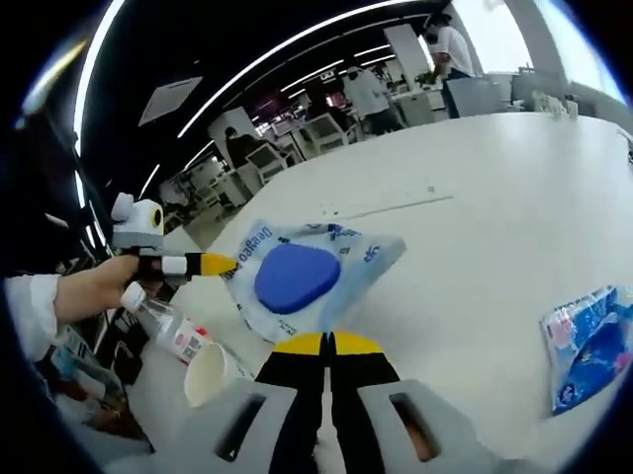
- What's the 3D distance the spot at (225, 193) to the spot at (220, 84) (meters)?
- 2.46 m.
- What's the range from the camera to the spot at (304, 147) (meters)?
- 3.52 m.
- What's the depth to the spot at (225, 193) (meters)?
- 4.04 m.
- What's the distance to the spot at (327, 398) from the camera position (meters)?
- 0.16 m.
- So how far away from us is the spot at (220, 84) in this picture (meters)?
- 3.01 m.
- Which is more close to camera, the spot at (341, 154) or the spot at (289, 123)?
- The spot at (341, 154).
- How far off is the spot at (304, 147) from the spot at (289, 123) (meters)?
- 0.56 m.
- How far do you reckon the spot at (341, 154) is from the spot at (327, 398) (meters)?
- 0.83 m.
